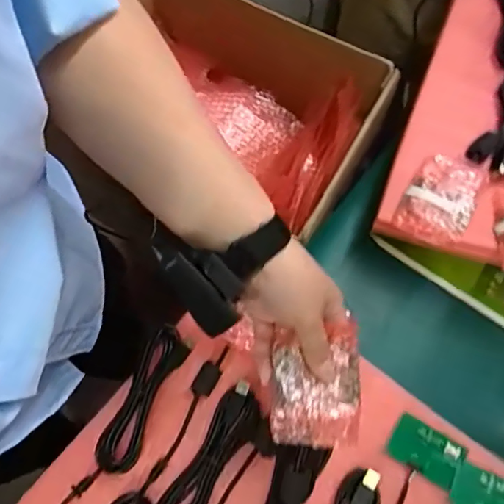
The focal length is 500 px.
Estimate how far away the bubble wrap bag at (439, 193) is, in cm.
53.5
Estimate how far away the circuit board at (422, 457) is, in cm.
48.4
